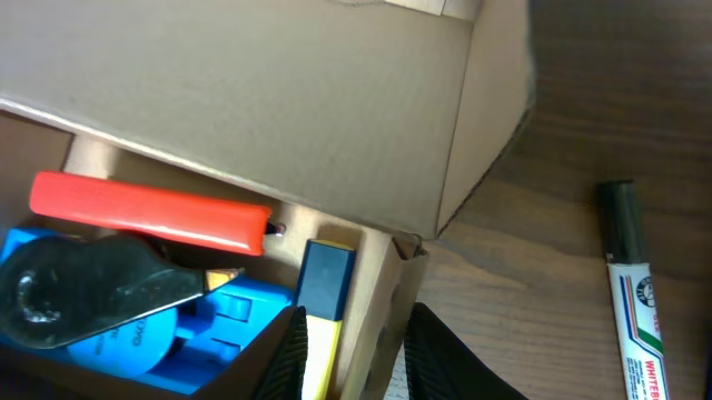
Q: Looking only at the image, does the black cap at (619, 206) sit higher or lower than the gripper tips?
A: Higher.
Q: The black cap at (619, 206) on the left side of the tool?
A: No.
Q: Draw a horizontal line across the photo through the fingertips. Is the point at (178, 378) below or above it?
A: Below.
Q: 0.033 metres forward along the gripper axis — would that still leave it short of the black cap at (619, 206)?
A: Yes.
